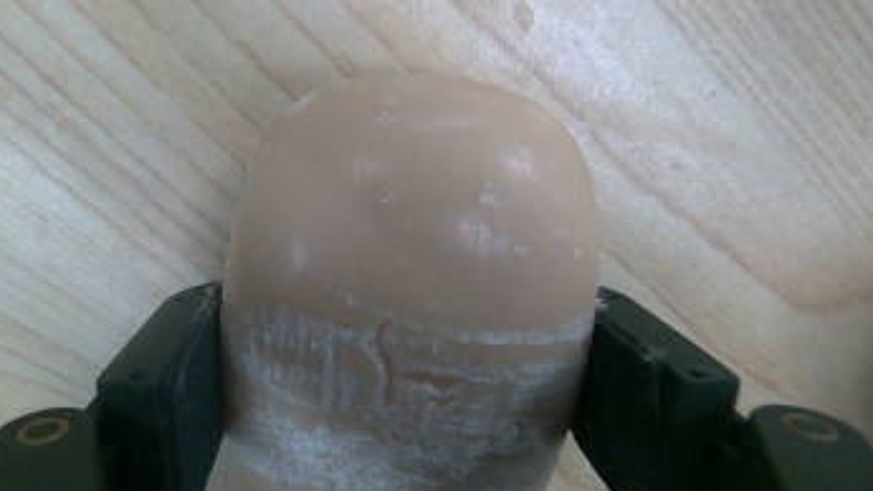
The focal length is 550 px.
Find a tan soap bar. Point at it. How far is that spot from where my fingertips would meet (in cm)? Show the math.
Where the fingertips would meet: pixel (404, 335), depth ~ 11.2 cm
Tan soap bar: pixel (411, 272), depth ~ 6.8 cm
Ahead = object depth - fingertip depth = 6.8 - 11.2 = -4.4 cm
Right of the fingertips ~ -0.3 cm
Down from the fingertips ~ -1.0 cm
Distance = sqrt(ahead**2 + right**2 + down**2) = sqrt((-4.4)**2 + (-0.3)**2 + (-1.0)**2) = 4.5 cm
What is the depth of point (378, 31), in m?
0.09
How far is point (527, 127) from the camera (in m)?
0.07
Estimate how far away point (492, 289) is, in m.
0.07
